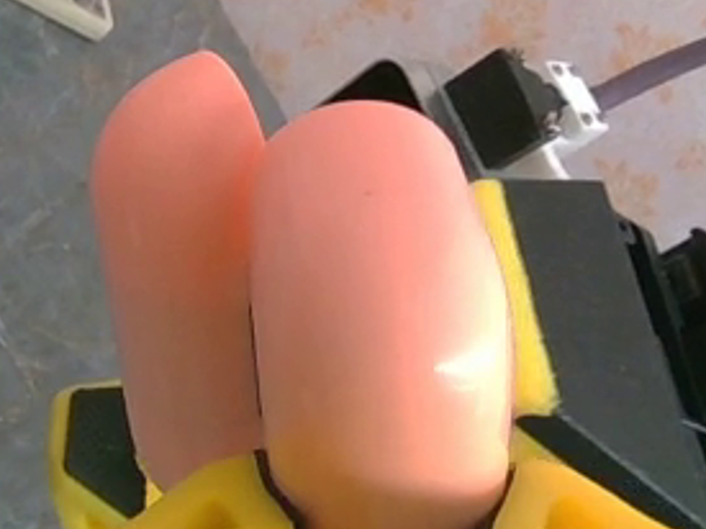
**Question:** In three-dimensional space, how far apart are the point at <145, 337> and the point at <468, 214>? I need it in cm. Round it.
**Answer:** 4 centimeters

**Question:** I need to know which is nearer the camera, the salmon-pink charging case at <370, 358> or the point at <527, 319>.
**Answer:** The salmon-pink charging case at <370, 358>.

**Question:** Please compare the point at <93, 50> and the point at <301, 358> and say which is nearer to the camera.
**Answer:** The point at <301, 358> is nearer the lens.

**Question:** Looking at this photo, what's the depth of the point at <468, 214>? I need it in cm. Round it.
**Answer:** Its depth is about 9 centimeters.

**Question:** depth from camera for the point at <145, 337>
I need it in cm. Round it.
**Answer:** It's roughly 11 centimeters from the lens.

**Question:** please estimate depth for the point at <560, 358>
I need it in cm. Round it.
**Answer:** 13 centimeters.

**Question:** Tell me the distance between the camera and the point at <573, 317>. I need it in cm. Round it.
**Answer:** Depth: 14 centimeters.

